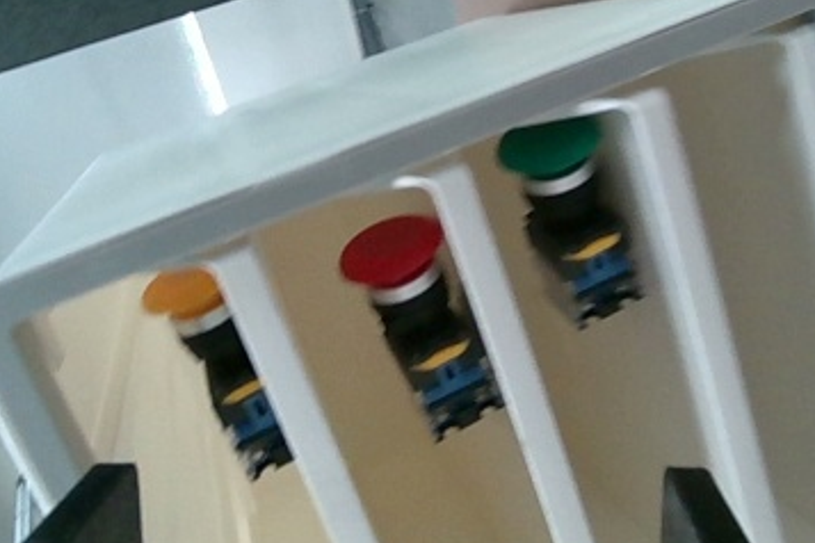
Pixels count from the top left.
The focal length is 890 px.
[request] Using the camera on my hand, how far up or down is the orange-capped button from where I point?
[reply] 0.5 in up
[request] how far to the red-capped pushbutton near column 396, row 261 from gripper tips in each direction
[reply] 0.4 in to the left, 0.9 in up and 5.6 in forward
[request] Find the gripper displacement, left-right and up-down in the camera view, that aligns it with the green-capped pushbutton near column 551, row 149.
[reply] 1.7 in to the right and 2.4 in up
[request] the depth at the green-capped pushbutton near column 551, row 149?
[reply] 12.3 in
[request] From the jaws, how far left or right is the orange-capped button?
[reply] 3.2 in to the left
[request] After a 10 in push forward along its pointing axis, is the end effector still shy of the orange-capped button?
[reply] no
